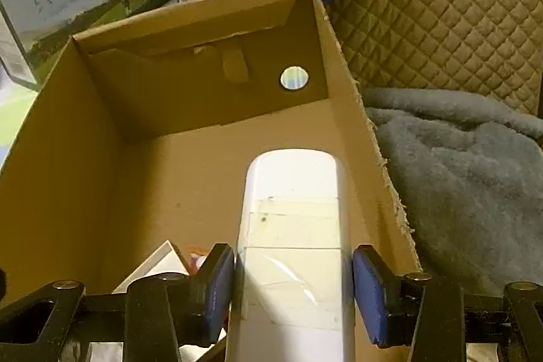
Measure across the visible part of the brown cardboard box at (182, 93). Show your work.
True size ~ 19.2 cm
Edge pixels: (176, 5), (193, 246)
Size in the image = sqrt((193 - 176)**2 + (246 - 5)**2) = 242 px
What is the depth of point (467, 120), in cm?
72.3
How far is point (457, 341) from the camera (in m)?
0.070
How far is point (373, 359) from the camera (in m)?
0.237
